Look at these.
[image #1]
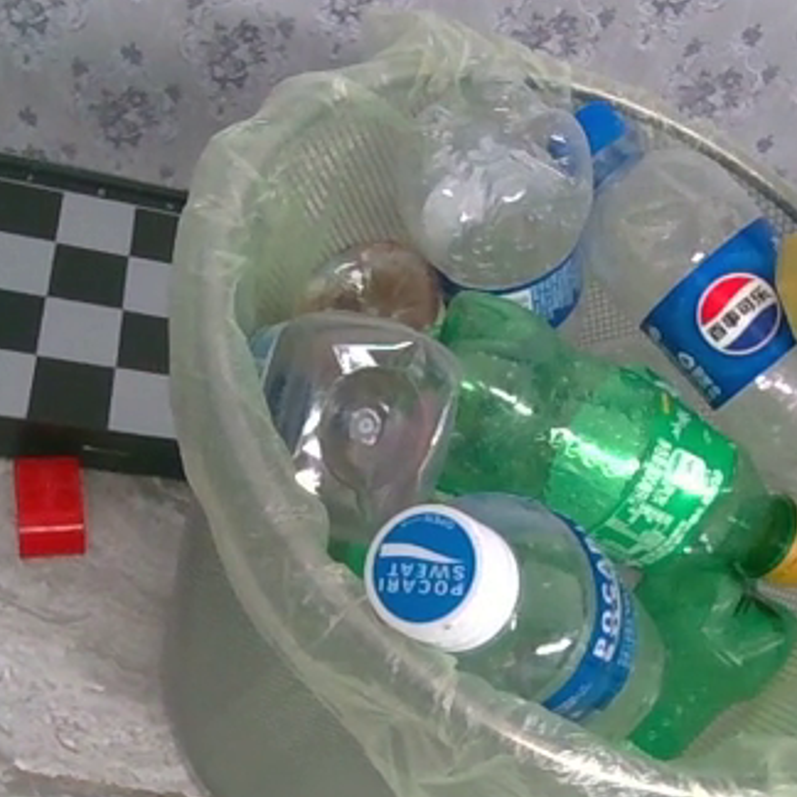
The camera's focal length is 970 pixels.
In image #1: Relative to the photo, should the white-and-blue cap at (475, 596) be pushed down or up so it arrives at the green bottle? up
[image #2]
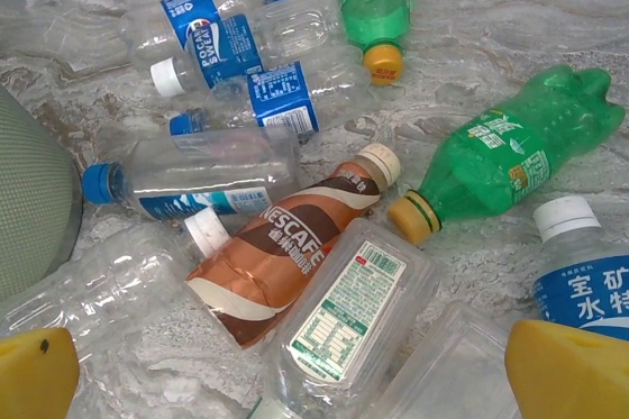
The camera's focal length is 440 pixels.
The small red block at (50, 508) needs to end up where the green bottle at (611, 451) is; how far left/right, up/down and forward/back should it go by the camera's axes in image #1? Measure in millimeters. 247 mm to the right; 16 mm up; 184 mm back
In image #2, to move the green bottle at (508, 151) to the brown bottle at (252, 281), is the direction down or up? down
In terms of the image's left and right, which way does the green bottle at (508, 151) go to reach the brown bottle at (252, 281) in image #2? left
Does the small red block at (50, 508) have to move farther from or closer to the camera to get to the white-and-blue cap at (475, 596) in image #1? closer
